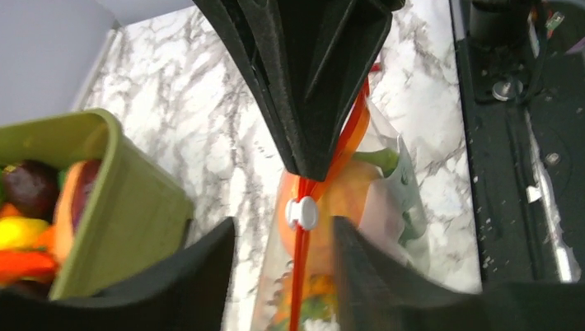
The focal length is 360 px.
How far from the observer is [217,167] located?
1.713 ft

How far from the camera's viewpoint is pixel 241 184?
1.609 ft

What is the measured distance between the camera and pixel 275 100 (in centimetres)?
14.6

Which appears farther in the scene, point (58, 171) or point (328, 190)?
point (58, 171)

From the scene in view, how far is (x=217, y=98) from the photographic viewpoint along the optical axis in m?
0.60

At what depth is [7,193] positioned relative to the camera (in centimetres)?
50.4

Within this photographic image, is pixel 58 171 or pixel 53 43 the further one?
pixel 53 43

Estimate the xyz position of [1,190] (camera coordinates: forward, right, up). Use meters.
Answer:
(0.516, -0.417, -0.036)

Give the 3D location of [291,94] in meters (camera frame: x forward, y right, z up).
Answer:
(0.142, 0.000, 0.028)

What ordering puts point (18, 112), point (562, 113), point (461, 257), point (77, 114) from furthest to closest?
1. point (18, 112)
2. point (77, 114)
3. point (562, 113)
4. point (461, 257)

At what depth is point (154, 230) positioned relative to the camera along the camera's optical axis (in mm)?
411

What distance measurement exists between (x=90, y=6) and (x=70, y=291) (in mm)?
764

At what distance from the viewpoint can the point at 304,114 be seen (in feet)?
0.49

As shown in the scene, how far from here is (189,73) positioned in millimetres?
659

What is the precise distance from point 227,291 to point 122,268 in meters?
0.28

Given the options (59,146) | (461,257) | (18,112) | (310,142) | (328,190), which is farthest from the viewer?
(18,112)

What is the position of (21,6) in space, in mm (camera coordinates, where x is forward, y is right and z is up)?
(695, -513, 301)

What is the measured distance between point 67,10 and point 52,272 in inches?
24.64

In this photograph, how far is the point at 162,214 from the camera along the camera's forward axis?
16.81 inches

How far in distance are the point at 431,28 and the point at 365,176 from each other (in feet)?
1.33

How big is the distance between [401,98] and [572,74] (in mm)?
185

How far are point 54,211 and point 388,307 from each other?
589mm
